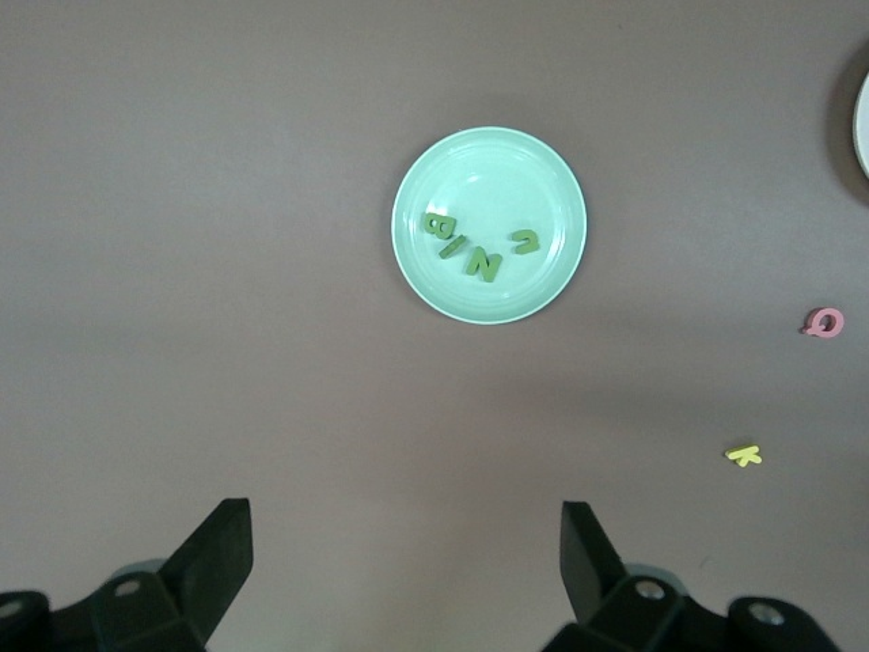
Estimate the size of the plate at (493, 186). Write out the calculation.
Real size ≈ 20.1 cm
Edge pixels: (489, 127), (489, 323)
Apparent size = 323 − 127 = 196 px
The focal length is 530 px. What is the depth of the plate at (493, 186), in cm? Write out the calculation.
Distance from the camera = focal length × real size ÷ apparent size = 530 × 20.1 ÷ 196 = 54.4 cm
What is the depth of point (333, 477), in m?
0.63
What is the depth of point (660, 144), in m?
0.54
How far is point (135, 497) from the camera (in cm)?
64.4
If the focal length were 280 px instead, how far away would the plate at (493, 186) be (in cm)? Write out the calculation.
Distance from the camera = focal length × real size ÷ apparent size = 280 × 20.1 ÷ 196 = 28.7 cm
